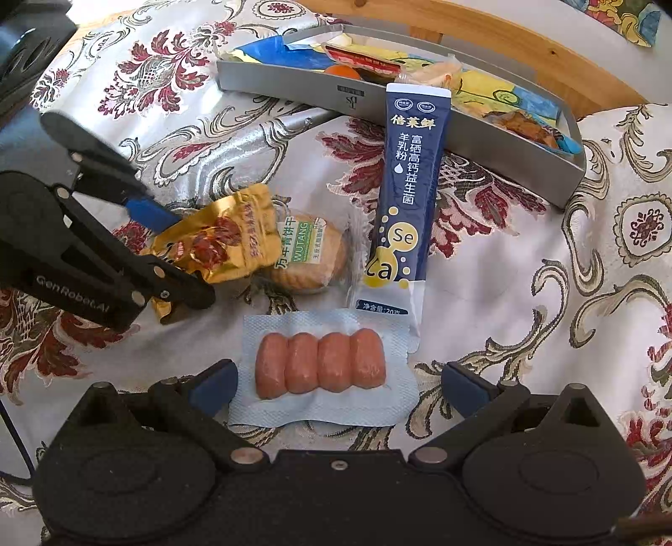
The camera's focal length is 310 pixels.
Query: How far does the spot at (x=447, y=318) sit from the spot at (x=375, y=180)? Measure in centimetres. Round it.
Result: roughly 10 cm
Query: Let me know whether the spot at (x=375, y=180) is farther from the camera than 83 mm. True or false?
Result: true
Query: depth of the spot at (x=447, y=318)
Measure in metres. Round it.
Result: roughly 0.16 m
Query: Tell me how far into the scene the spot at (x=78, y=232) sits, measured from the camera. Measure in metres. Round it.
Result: roughly 0.10 m
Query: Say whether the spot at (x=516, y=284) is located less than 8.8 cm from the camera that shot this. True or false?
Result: false
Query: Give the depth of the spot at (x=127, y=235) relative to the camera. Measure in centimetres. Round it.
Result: roughly 20 cm
